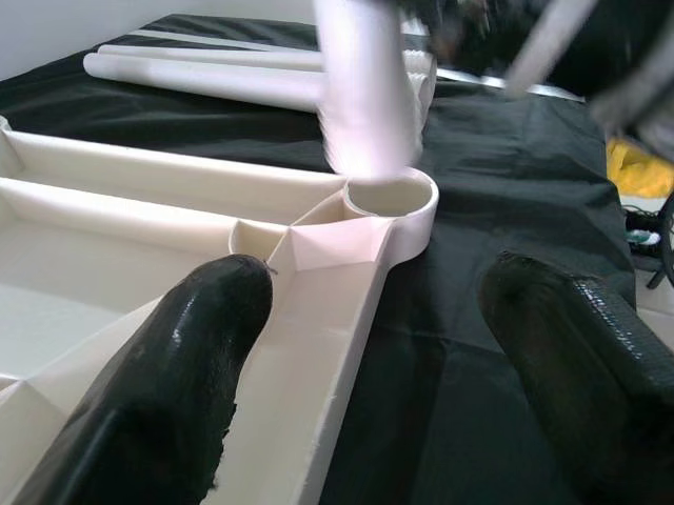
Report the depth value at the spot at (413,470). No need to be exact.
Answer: approximately 7in
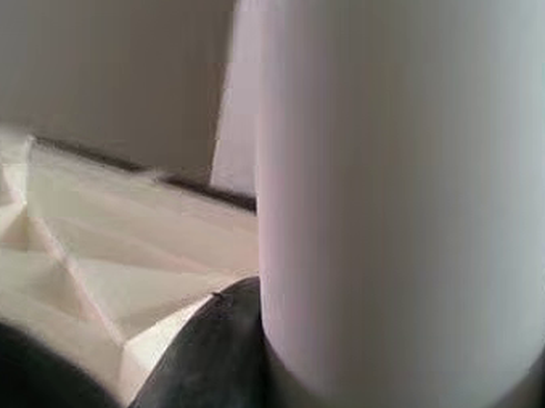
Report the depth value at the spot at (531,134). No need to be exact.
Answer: approximately 2in
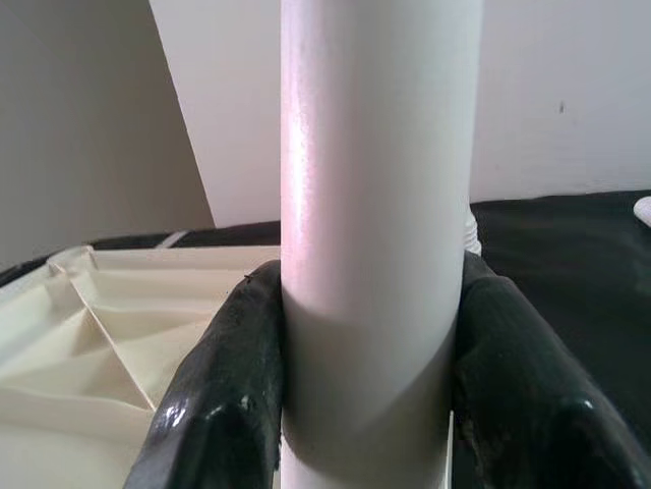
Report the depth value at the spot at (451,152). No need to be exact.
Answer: approximately 3in
